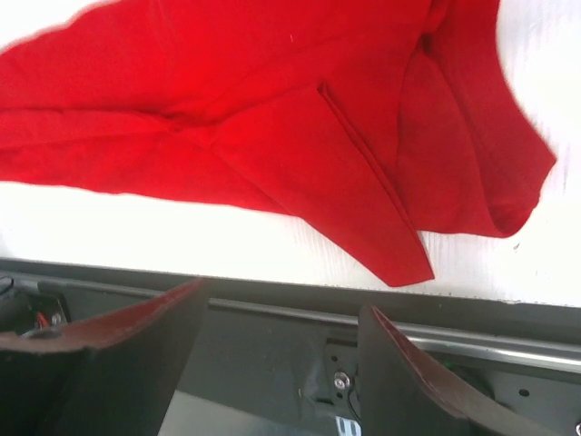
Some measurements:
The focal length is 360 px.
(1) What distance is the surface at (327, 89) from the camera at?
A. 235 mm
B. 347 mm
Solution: A
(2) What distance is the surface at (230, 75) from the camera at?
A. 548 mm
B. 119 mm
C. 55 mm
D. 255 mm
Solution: D
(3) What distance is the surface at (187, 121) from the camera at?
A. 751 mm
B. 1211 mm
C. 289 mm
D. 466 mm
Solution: C
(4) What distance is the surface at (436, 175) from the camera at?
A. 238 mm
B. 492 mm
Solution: A
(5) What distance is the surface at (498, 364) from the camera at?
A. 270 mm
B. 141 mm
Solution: A
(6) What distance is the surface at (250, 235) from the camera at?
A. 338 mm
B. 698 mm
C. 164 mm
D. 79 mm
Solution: A
